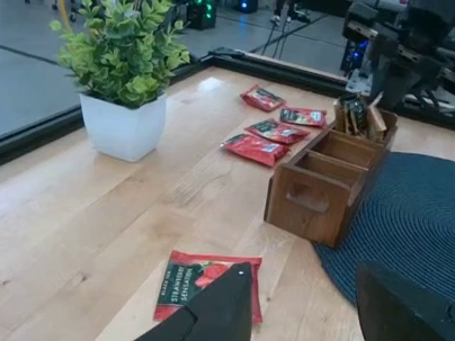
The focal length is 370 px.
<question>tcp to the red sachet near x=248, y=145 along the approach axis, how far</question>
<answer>37.6 centimeters</answer>
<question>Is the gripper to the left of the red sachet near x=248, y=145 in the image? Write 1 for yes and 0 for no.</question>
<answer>0</answer>
